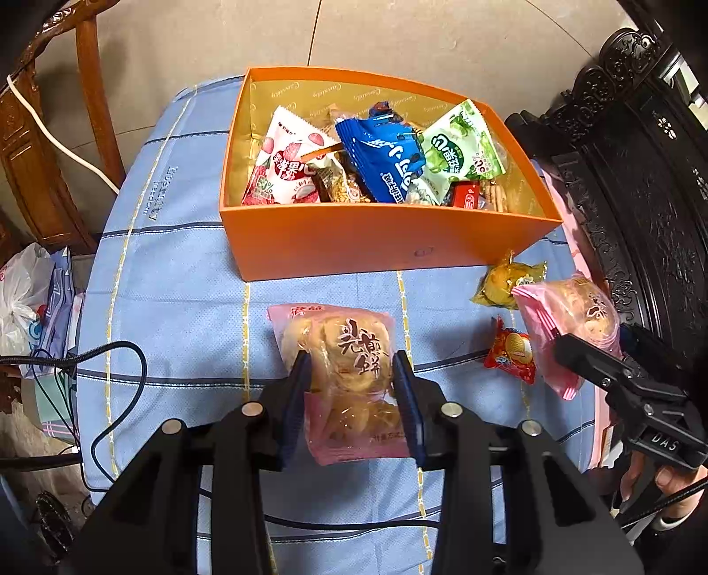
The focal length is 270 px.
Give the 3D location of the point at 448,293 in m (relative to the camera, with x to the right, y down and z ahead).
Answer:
(0.112, 0.002, 0.298)

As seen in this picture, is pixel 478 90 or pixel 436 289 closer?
pixel 436 289

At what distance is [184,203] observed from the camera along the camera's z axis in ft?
0.870

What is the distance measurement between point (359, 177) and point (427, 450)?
0.201m

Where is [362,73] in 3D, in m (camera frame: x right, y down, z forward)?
(0.014, -0.262, 0.249)

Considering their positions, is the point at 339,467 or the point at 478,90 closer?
the point at 339,467

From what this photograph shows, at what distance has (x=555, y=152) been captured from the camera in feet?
1.353

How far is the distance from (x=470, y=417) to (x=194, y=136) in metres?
0.442

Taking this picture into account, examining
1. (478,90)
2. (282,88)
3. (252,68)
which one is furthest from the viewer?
(478,90)

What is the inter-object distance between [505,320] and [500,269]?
0.067 meters

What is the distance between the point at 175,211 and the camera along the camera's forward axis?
0.851 ft

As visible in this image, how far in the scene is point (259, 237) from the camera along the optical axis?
187 mm

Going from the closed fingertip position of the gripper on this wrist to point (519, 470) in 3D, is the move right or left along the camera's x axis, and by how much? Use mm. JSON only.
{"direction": "right", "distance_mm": 47}

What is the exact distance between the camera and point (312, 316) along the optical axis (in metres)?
0.137

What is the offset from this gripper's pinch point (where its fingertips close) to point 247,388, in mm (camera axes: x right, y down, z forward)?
(-92, 52, 90)

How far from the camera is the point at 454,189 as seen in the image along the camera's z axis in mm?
253

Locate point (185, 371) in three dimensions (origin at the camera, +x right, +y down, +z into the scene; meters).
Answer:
(-0.153, 0.074, 0.210)

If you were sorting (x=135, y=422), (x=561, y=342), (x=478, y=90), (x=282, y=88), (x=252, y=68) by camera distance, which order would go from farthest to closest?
(x=478, y=90), (x=282, y=88), (x=252, y=68), (x=135, y=422), (x=561, y=342)

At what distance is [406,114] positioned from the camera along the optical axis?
31.3 cm

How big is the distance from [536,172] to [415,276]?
8.14 inches

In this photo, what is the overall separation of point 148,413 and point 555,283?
0.345 meters

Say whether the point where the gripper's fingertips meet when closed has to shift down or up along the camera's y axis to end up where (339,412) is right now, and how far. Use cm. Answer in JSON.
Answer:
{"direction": "down", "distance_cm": 2.1}

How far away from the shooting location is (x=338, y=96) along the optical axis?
27.9 centimetres

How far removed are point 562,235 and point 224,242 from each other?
22.41 inches

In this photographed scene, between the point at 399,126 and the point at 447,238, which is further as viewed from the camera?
the point at 447,238

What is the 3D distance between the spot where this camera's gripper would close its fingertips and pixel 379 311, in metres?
0.145

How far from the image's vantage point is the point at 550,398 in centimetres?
28.2
